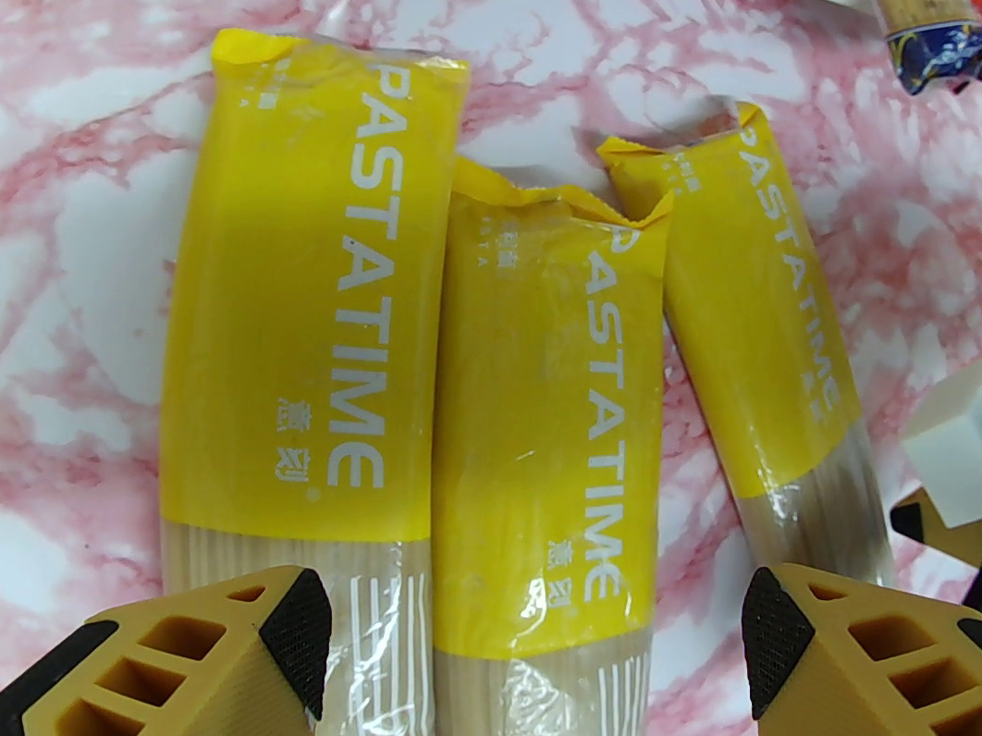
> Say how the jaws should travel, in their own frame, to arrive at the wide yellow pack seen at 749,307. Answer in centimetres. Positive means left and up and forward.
[-9.4, -2.5, 13.6]
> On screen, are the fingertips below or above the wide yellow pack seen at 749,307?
below
